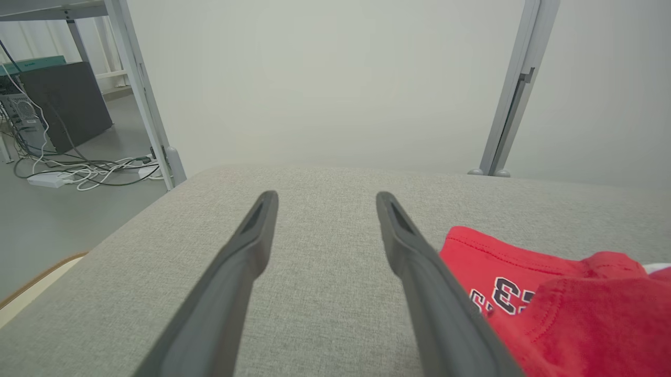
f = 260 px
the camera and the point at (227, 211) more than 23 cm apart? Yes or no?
yes
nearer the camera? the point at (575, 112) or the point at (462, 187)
the point at (462, 187)
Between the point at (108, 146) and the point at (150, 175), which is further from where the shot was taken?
the point at (108, 146)
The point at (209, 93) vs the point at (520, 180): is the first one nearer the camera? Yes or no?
no
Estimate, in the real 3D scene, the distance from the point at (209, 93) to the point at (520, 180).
about 77.8 cm
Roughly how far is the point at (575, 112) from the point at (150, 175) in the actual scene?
about 156.1 cm
